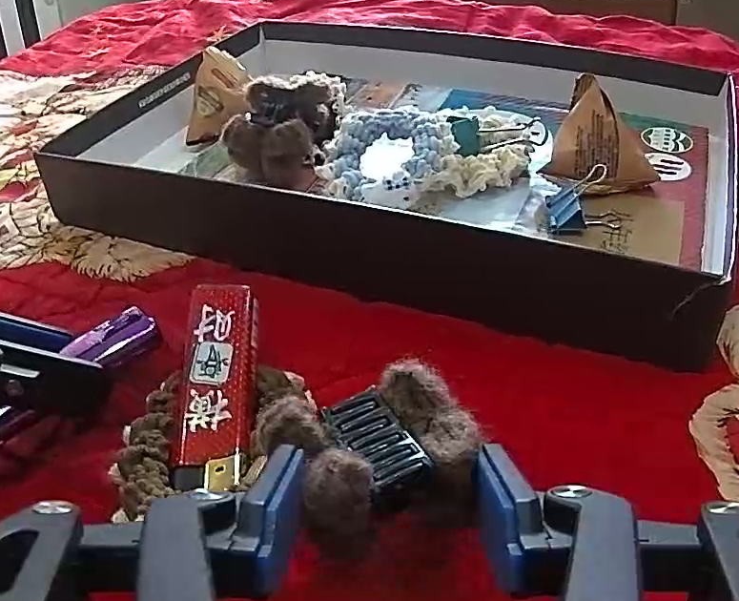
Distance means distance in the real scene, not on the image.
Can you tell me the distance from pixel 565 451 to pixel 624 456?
18mm

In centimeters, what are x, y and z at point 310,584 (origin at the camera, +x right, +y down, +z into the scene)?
(-1.6, 7.5, 17.8)

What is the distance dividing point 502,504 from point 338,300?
0.18 meters

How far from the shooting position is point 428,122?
1.051ft

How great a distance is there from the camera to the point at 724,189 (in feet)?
0.96

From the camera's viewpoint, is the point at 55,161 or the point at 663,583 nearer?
the point at 663,583

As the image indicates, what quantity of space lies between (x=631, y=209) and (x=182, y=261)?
20.2 cm

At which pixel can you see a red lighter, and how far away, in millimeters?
(212, 386), 217 millimeters

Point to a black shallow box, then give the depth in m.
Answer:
(396, 253), 0.257 m

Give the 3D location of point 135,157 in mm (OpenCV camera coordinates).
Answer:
(-135, -82, 389)

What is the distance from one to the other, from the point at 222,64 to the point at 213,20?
243mm

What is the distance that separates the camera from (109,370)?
0.23 meters

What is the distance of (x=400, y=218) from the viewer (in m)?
0.25

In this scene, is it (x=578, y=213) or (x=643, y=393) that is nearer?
(x=643, y=393)

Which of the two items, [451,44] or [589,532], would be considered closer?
[589,532]

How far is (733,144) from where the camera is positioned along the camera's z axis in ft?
0.94

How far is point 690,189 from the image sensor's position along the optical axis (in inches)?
12.35

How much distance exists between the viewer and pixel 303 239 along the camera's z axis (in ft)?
0.90

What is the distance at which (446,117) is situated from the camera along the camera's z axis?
337 mm
